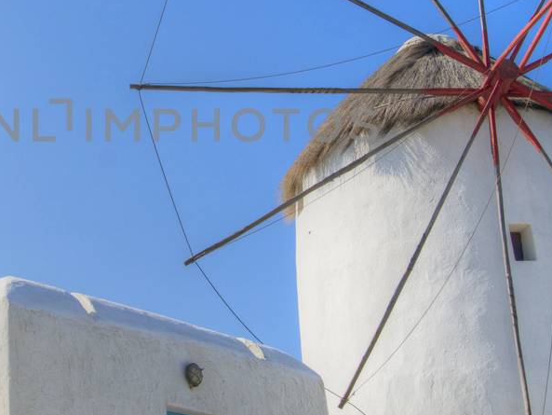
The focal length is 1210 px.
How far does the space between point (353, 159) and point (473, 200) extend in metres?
1.54

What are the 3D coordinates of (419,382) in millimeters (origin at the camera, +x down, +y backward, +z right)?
(1728, -12400, 1410)

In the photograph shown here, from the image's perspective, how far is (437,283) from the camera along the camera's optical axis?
41.7 ft

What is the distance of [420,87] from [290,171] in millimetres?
2065

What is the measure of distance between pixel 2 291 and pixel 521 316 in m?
6.54

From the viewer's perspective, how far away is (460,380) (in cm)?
1221

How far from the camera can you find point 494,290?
41.0ft

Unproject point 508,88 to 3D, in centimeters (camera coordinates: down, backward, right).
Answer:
(-115, -1182, 222)

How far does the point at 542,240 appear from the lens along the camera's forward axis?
12.8 meters

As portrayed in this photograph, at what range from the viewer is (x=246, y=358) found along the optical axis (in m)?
8.87

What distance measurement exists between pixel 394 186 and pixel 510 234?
1301mm

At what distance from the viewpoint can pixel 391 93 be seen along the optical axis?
42.9ft

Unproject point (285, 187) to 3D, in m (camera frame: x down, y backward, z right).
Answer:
(-0.24, -14.52, 0.11)

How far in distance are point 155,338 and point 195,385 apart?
436mm

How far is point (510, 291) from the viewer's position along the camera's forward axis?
38.1 ft

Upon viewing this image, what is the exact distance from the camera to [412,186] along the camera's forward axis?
43.2 feet

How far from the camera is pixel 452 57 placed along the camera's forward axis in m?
11.3

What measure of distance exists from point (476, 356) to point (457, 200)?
5.51ft
